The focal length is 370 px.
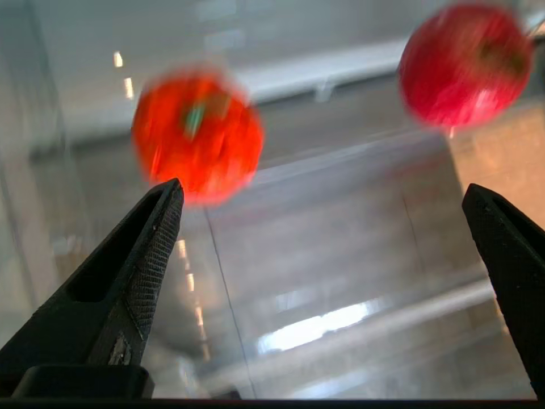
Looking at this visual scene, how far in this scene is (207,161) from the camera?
0.22 meters

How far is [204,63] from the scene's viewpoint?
0.29 m

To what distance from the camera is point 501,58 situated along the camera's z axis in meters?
0.21

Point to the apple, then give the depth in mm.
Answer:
[464,63], 212 mm

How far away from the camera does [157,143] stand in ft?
0.71

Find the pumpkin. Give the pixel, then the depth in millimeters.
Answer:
(197, 133), 214 millimeters

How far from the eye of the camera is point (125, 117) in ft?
1.00

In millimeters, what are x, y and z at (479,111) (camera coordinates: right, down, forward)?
(129, -58, 219)

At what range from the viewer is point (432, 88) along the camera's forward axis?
0.23m

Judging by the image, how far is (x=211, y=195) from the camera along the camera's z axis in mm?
222

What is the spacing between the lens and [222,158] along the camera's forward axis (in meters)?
0.22

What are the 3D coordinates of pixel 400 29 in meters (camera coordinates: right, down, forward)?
(0.108, -0.146, 0.301)
